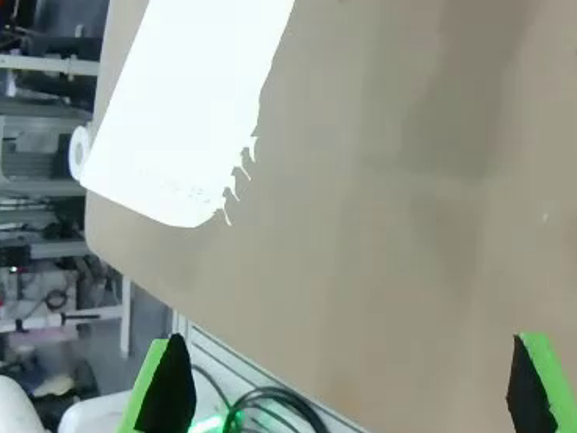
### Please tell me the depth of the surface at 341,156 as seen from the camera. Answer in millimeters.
roughly 503 millimeters

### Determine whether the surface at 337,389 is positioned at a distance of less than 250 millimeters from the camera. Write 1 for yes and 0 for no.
0

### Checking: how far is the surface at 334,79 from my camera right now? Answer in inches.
roughly 19.9 inches

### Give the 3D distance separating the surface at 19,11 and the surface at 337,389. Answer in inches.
roughly 151.4 inches

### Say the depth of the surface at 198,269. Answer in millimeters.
roughly 678 millimeters

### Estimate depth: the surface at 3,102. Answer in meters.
roughly 2.376 meters

